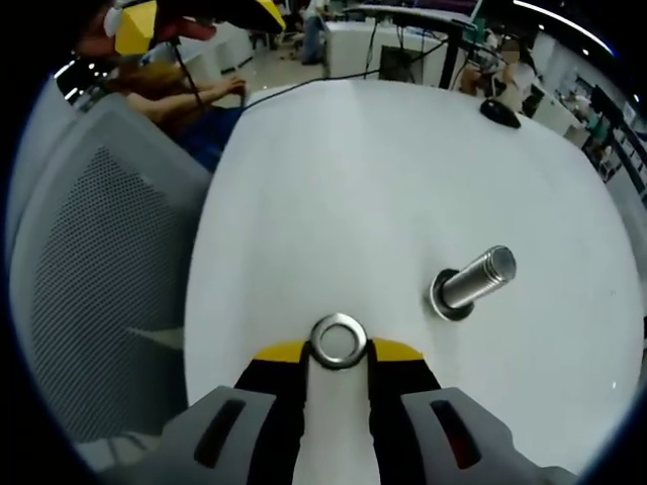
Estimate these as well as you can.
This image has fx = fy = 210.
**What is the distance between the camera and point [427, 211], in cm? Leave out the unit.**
16.8

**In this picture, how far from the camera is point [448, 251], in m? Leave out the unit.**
0.151

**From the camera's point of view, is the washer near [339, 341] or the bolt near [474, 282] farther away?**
washer

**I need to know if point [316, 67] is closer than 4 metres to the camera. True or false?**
true

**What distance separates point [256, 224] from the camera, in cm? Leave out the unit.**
16.8

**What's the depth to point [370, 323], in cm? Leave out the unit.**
13.0

